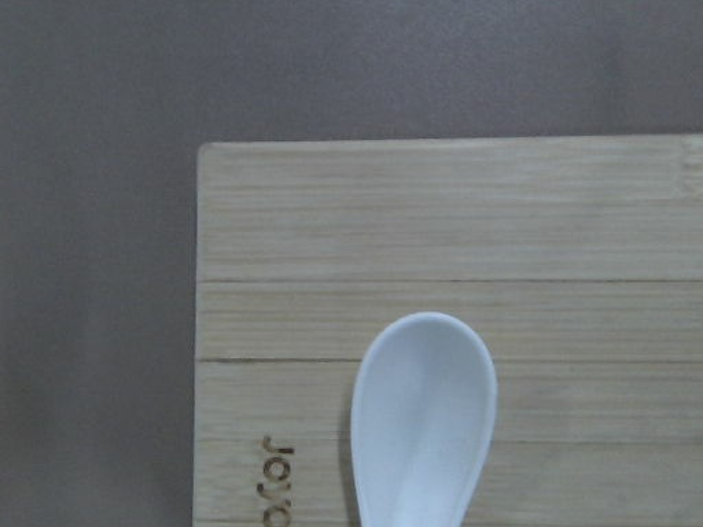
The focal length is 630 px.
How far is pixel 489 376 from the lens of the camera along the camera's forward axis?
6.25 inches

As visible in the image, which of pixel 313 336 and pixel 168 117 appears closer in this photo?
pixel 313 336

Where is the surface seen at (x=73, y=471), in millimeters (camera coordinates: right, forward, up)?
(-86, 191, -64)

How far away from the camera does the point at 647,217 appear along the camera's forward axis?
18.1 cm

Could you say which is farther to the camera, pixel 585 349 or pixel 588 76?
pixel 588 76

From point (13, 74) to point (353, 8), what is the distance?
0.111 meters

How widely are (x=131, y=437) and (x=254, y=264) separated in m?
0.068

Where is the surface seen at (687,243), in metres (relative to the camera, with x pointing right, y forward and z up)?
(0.093, 0.181, 0.005)

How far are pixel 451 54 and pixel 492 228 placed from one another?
0.060 meters

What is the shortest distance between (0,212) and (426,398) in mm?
145

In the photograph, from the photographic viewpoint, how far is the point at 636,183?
0.598 feet

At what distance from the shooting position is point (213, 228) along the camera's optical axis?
0.593ft

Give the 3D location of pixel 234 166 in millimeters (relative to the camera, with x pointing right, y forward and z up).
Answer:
(-34, 183, 28)

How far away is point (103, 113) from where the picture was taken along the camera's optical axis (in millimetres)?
200

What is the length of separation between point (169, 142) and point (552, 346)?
0.428 feet

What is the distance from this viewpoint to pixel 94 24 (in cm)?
20.3

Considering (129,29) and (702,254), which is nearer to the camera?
(702,254)

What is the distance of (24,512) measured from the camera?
0.189 m

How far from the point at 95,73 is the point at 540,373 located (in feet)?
0.538

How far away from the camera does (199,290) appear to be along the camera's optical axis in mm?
179

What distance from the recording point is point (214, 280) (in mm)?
179
